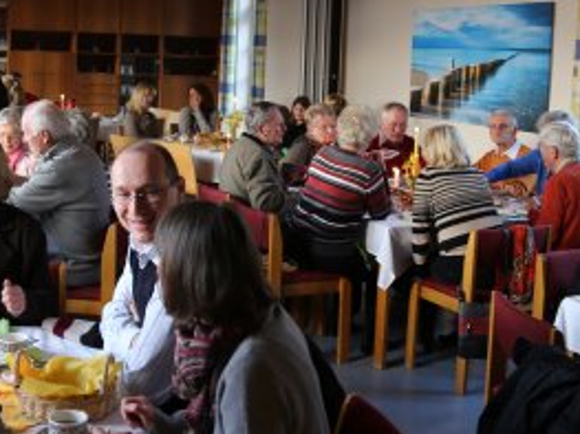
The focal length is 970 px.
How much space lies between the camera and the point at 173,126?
11.7 metres

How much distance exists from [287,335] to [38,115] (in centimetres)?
314

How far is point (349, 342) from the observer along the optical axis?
217 inches

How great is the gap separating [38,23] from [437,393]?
37.3ft

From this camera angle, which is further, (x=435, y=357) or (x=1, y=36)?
(x=1, y=36)

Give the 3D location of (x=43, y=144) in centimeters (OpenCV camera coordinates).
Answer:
(-123, -36, 478)

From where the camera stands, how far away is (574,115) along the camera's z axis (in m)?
7.44

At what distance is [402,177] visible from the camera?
688 centimetres

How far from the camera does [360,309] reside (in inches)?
255

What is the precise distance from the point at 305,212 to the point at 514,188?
173 centimetres

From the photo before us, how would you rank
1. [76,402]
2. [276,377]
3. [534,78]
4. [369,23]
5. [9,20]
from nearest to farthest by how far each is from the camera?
[276,377], [76,402], [534,78], [369,23], [9,20]

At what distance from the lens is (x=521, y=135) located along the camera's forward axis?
27.7 feet

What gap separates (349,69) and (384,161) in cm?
417

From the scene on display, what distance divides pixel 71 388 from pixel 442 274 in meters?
3.16

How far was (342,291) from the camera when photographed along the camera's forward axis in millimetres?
5366

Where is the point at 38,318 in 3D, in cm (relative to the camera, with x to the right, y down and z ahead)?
(-80, 32, 311)

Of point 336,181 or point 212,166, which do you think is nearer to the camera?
point 336,181

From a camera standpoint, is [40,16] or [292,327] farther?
[40,16]

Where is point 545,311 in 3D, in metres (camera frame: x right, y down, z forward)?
(1.08, 0.40, 4.22)

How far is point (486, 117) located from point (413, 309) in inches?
157

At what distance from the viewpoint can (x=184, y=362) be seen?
2130 millimetres

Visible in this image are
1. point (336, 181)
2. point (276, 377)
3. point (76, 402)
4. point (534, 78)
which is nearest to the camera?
point (276, 377)

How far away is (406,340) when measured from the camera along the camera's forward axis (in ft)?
17.4
